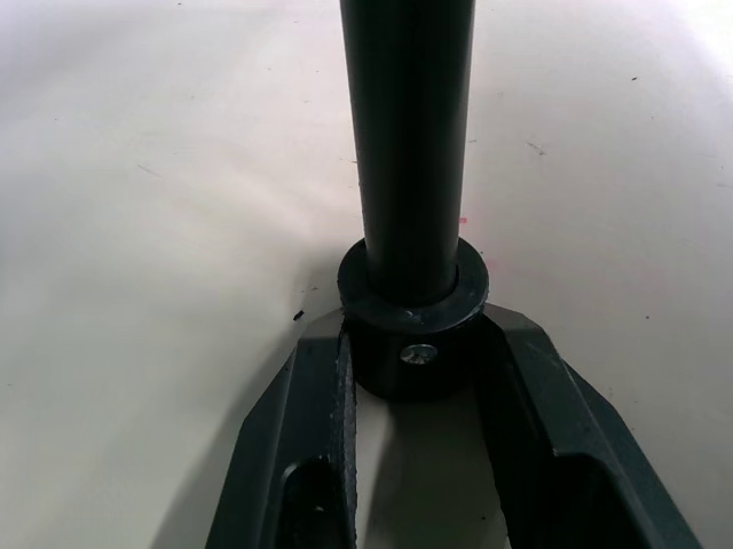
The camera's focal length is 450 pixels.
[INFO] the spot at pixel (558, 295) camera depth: 11.3 cm
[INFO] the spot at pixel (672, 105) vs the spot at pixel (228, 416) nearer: The spot at pixel (228, 416)
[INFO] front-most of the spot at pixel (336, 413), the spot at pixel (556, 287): The spot at pixel (336, 413)
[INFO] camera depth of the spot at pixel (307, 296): 11.5 cm
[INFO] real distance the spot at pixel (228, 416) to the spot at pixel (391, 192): 6.1 cm
